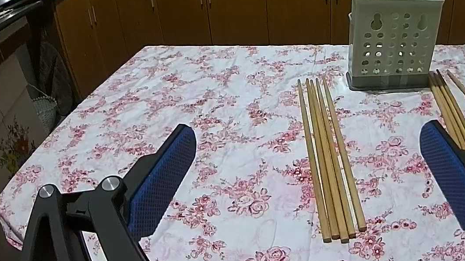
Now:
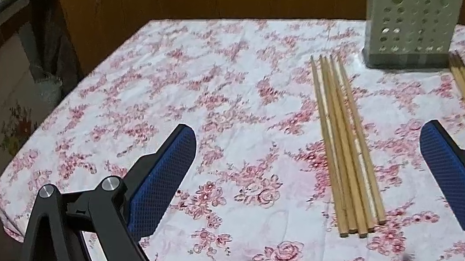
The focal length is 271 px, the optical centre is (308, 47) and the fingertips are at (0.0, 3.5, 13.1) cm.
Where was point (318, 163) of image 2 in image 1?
[304, 178]
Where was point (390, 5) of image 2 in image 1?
[370, 31]
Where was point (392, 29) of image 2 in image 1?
[374, 52]
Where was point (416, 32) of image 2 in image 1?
[396, 55]
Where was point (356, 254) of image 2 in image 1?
[339, 257]
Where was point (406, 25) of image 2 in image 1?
[386, 48]
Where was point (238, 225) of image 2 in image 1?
[232, 233]
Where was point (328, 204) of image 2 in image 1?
[313, 214]
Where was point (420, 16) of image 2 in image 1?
[399, 40]
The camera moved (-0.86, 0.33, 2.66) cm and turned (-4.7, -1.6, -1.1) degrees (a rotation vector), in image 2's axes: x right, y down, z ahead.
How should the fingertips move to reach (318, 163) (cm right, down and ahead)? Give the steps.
Match in image 1: (304, 178)
Lens distortion: too large to triangulate
Depth ≈ 23.2 cm
Right of the camera ≈ 0.9 cm
Down from the camera ≈ 10.7 cm
From the fingertips = (right, down, depth) - fingertips = (0.9, 10.7, 23.2) - (0.0, 3.5, 13.1) = (0.9, 7.2, 10.1) cm
Between the fingers? no
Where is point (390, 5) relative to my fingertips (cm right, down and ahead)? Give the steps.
Match in image 1: (370, 31)
Lens distortion: too large to triangulate
Depth ≈ 32.9 cm
Right of the camera ≈ 10.4 cm
Down from the camera ≈ -5.3 cm
From the fingertips = (right, down, depth) - fingertips = (10.4, -5.3, 32.9) - (0.0, 3.5, 13.1) = (10.4, -8.8, 19.8) cm
Between the fingers? no
